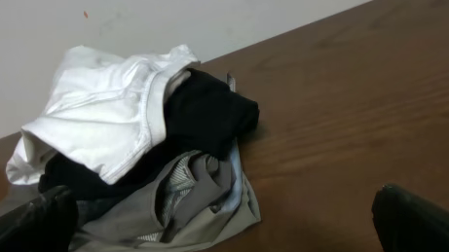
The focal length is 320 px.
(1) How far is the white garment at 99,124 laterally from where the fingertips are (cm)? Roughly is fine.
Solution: Should be 11 centimeters to the left.
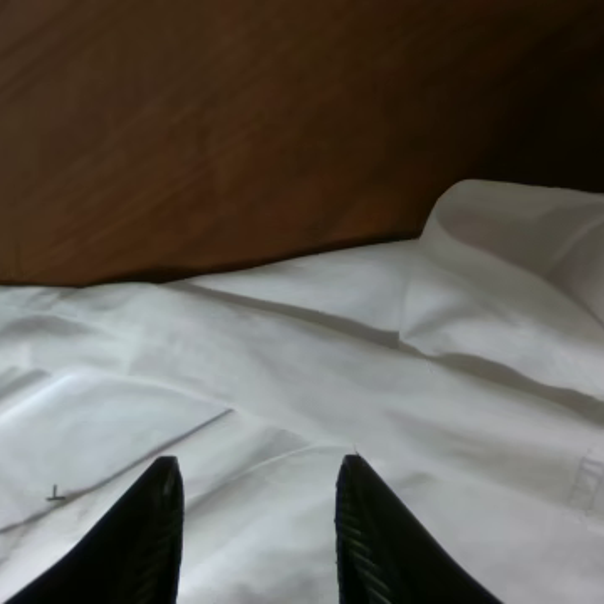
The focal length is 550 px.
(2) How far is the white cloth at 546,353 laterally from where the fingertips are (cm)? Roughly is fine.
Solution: Should be 9 centimeters to the right.
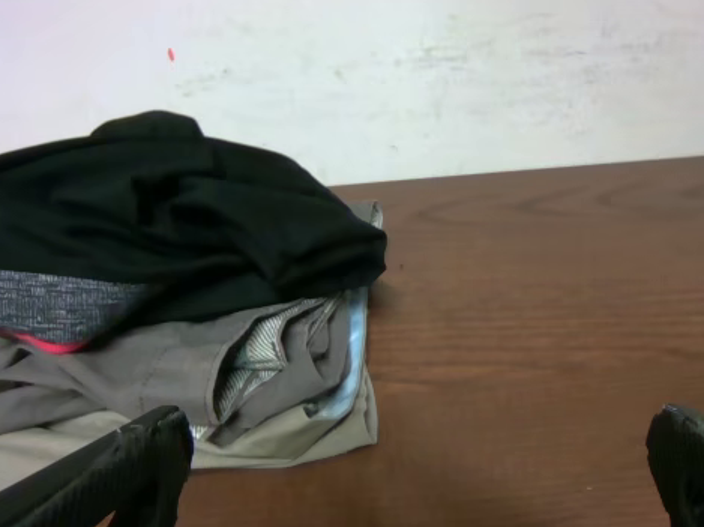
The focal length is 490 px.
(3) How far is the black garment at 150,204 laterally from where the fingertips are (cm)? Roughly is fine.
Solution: Should be 14 centimeters to the left.
